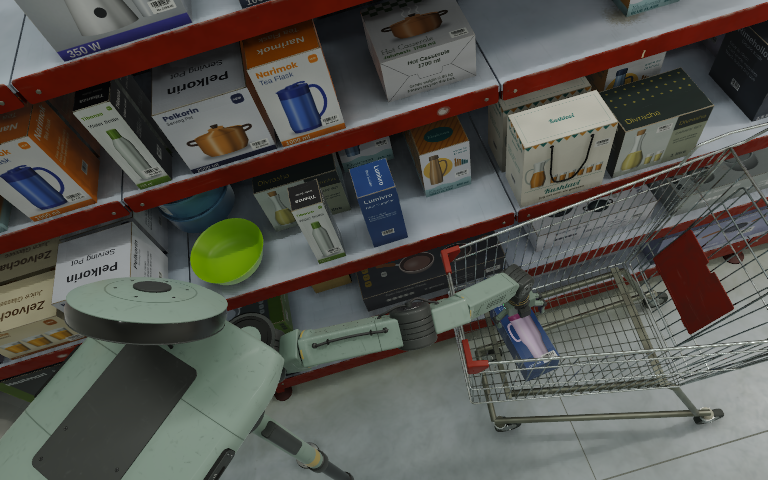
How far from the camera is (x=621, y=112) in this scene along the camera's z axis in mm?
1459

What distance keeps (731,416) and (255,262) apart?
1771 mm

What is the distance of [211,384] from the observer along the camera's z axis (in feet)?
3.052

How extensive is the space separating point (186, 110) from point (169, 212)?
0.531 m

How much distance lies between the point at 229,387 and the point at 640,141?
122.0 cm

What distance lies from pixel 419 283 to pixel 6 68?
1254 mm

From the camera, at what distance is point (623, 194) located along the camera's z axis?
1.873 m

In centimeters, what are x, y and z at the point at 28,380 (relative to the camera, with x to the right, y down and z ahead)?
(-115.0, 45.4, 175.2)

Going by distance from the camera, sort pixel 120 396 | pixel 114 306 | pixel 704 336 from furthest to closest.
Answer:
pixel 704 336
pixel 120 396
pixel 114 306

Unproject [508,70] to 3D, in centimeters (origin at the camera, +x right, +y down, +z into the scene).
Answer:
(31.5, -42.9, 137.3)

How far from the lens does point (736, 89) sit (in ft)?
5.342

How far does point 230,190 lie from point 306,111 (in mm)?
582

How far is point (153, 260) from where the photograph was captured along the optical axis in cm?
159.5

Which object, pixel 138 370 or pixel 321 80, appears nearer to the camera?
pixel 138 370

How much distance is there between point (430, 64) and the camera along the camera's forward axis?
4.321 feet

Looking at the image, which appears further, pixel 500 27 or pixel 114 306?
pixel 500 27

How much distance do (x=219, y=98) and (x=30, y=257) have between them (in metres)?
0.868

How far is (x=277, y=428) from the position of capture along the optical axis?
42.06 inches

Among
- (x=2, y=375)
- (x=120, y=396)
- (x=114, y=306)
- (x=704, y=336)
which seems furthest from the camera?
(x=704, y=336)

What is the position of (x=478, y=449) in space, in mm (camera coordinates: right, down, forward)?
(356, 790, 2044)

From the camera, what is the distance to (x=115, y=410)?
0.929 m

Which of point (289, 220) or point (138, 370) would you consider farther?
point (289, 220)

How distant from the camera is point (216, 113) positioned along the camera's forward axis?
123.0 cm
